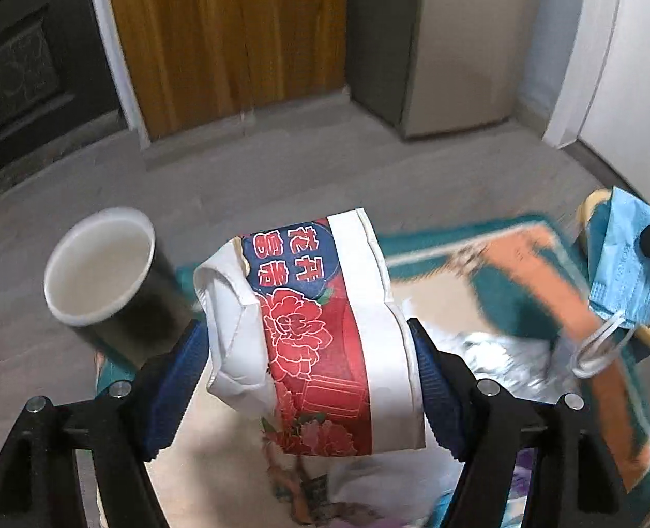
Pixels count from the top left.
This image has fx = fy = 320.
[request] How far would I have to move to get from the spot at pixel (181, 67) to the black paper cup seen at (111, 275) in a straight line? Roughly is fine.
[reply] 682 millimeters
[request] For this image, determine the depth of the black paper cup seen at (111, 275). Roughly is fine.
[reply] 157 millimeters
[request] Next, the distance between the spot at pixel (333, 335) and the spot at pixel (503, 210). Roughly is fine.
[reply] 741 millimeters
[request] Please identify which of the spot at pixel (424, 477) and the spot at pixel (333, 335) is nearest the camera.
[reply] the spot at pixel (333, 335)
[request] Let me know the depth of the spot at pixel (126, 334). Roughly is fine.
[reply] 152 millimeters
